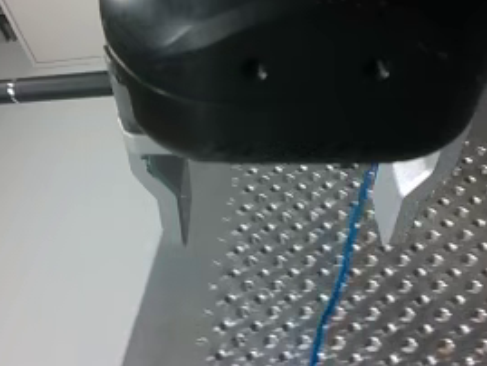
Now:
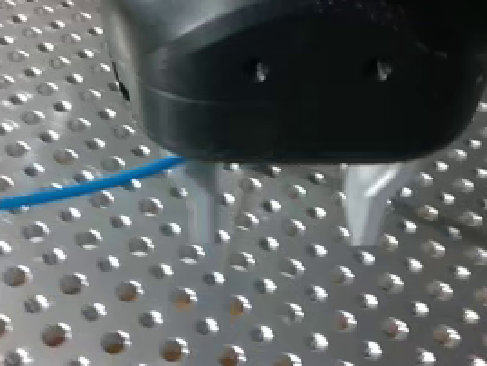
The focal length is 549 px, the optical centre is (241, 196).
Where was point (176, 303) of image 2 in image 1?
out of view
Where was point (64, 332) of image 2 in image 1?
out of view
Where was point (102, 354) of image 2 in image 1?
out of view
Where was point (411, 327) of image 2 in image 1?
out of view
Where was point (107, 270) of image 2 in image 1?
out of view
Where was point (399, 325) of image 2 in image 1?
out of view
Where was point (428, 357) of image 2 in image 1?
out of view
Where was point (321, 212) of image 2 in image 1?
out of view
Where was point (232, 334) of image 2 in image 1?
out of view
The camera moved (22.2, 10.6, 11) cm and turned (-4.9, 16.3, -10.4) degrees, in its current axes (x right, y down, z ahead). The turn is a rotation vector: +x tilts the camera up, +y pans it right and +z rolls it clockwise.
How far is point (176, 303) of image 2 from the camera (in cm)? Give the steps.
In image 1: out of view, so can't triangulate
Estimated depth ≈ 20.0 cm
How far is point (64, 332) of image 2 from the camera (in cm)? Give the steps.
In image 1: out of view, so can't triangulate
Estimated depth ≈ 18.7 cm
